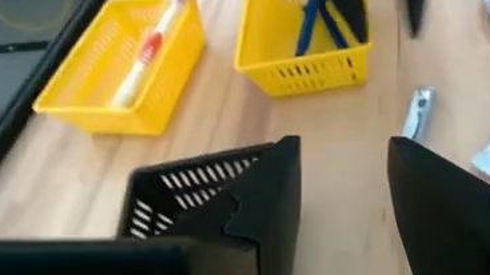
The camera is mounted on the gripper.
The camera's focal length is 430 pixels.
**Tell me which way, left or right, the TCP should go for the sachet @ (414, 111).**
Should be right.

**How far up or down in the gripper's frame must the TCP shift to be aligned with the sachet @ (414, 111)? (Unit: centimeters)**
Move 8.0 centimeters down.

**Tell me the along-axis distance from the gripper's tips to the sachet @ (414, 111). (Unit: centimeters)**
21.3 centimeters ahead.

